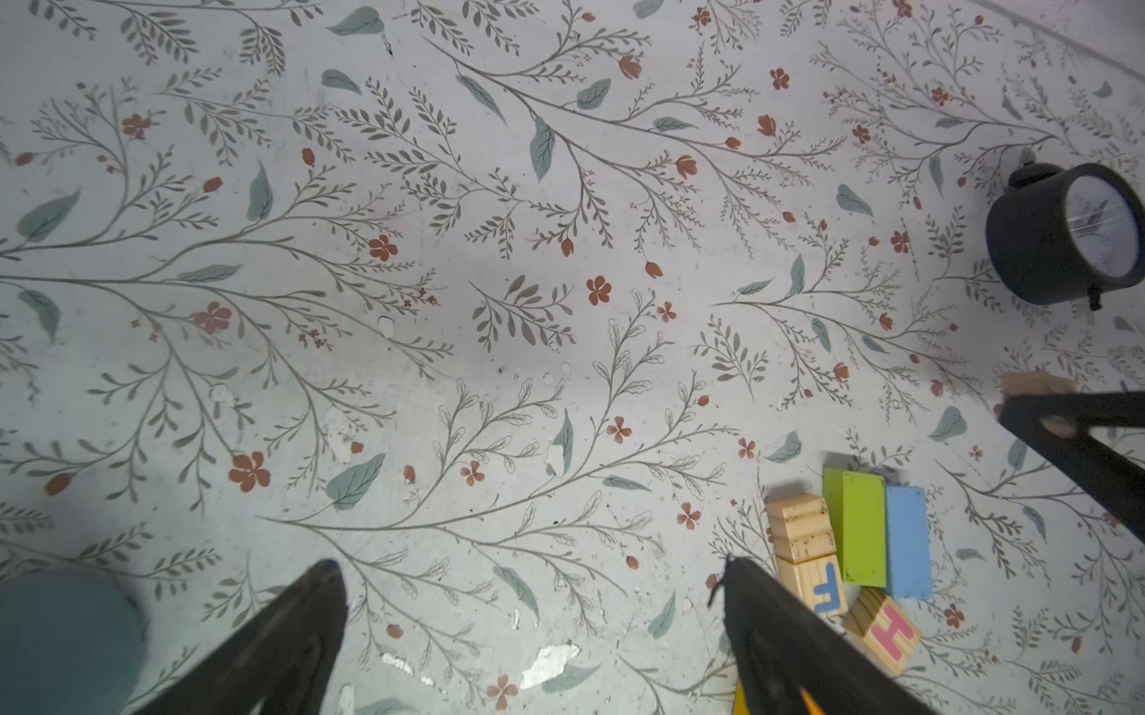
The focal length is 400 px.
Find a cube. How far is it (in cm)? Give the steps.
Position in the image: (853, 493)
Edges: (833, 528), (886, 527)
Size in the image = √((886 - 833)² + (528 - 527)²) = 53 px
Physical size ≈ 3.4 cm
Distance from the camera = focal length × physical size / size in the image = 400 × 3.4 / 53 = 25.7 cm
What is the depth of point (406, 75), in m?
0.247
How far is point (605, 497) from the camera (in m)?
0.231
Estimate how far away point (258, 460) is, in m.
0.203
